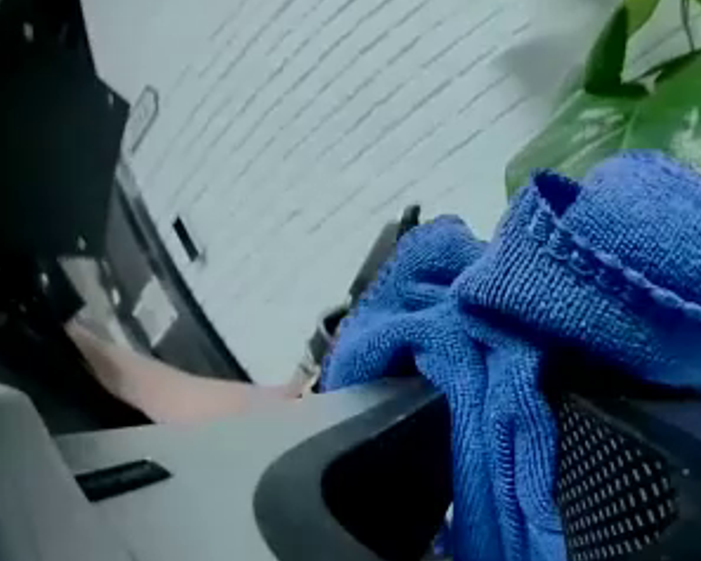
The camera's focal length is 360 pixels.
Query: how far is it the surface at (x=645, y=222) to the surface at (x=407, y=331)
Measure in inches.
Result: 2.7 inches
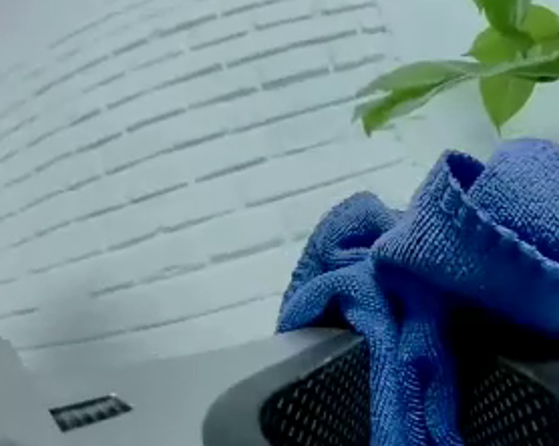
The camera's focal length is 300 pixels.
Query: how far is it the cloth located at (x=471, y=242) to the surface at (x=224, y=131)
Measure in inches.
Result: 20.4 inches
